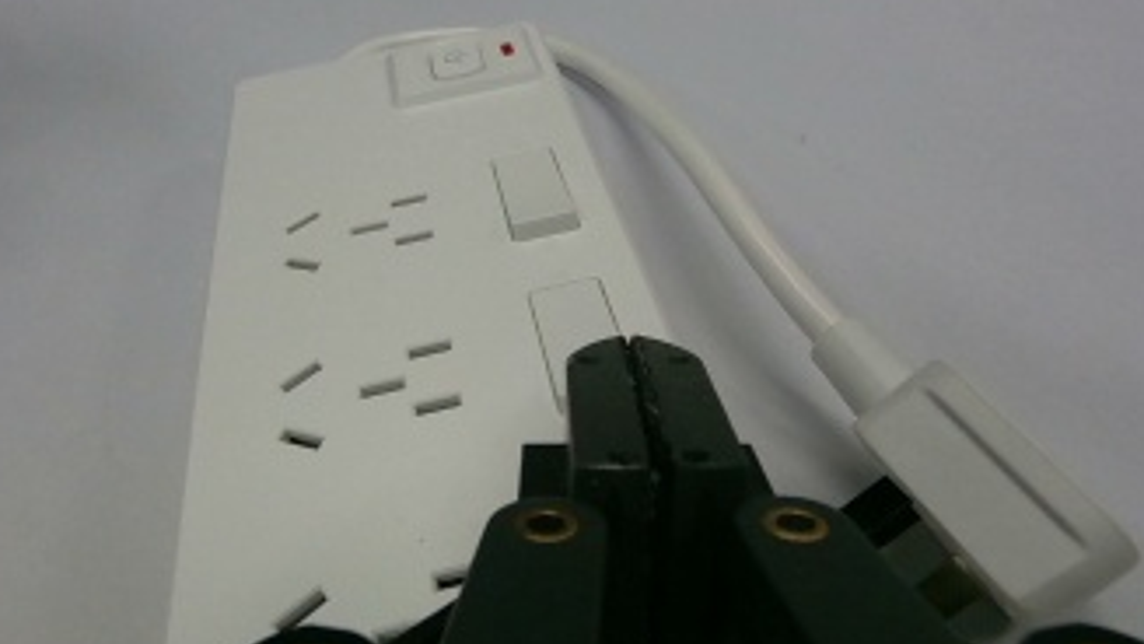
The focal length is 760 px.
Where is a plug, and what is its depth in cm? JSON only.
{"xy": [1012, 519], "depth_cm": 9.5}
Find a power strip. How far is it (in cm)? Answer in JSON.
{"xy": [425, 271], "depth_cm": 14.6}
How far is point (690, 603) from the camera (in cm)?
7.8
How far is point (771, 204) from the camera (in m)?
0.186
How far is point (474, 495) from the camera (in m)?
0.113
